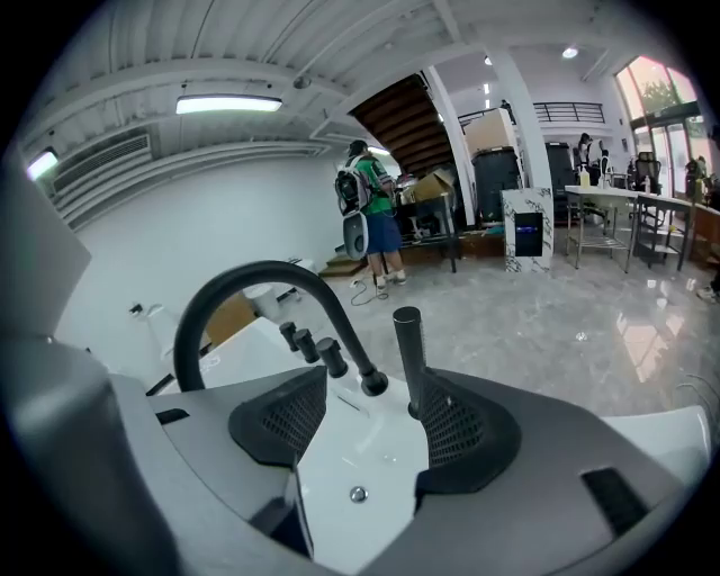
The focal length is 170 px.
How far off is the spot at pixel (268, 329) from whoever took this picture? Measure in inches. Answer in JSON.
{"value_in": 26.9}
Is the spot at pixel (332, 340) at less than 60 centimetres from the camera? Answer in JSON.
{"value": true}
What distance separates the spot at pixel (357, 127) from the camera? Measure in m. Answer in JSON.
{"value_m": 2.869}
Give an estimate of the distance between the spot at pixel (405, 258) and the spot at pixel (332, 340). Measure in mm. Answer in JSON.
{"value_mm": 2381}
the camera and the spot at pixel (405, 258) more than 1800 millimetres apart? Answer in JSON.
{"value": true}
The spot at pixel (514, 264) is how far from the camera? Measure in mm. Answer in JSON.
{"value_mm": 1424}
